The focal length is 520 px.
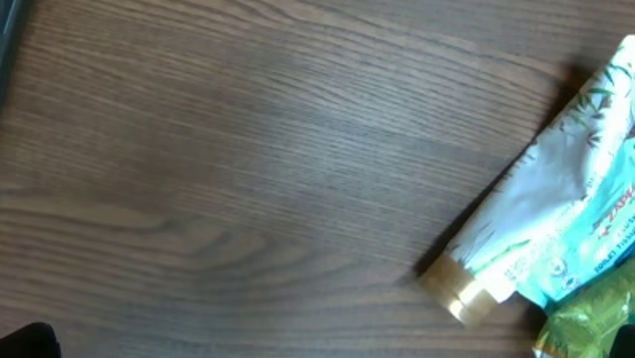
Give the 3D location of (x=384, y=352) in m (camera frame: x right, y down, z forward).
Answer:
(0.047, 0.122, 0.368)

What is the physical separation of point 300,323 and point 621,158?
24.5cm

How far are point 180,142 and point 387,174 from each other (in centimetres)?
14.2

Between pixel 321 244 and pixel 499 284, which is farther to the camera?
pixel 321 244

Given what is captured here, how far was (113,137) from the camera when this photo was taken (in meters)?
0.346

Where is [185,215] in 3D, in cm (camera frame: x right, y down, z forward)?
(-8.9, 2.5, 35.3)

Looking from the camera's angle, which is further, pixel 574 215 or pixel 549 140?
pixel 549 140

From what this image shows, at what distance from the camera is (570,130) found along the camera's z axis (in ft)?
1.113

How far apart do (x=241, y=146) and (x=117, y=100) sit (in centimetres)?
8.6

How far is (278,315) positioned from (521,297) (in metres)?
0.175

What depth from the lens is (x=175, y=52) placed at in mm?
345

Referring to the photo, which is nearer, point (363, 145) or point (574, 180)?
point (574, 180)

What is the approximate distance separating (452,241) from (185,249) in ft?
0.587

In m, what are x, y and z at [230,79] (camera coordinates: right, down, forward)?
(-0.058, -0.067, 0.349)

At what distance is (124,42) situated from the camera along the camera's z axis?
343 millimetres

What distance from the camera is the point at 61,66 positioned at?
0.341m

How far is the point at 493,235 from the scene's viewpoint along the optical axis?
1.076 feet

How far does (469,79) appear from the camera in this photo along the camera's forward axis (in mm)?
360

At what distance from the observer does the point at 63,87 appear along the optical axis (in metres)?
0.342

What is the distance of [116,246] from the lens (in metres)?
0.351

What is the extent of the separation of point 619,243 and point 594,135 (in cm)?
7.8
